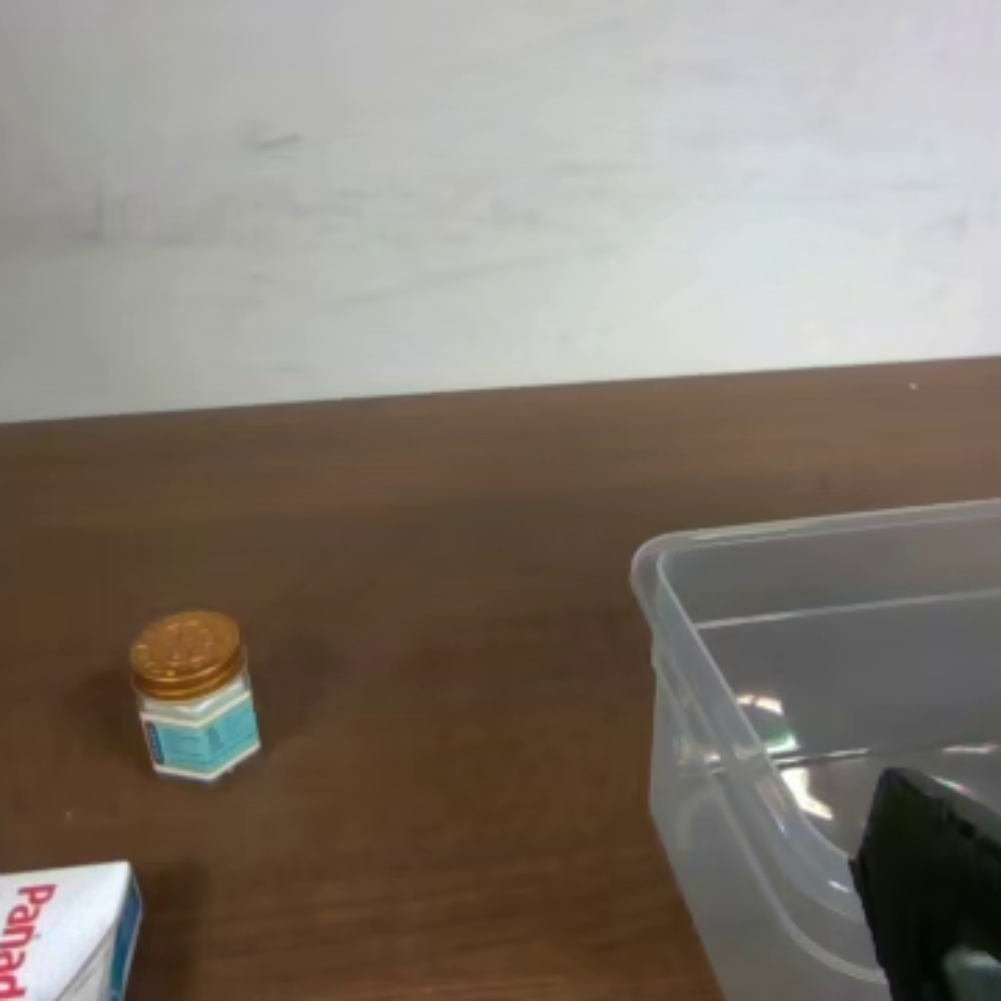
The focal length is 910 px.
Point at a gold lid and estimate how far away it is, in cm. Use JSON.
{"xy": [187, 654], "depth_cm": 30.9}
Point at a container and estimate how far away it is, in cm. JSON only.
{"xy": [971, 640], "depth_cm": 30.2}
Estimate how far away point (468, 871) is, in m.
0.29
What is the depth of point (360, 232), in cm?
57.5
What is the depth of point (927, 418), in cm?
57.0
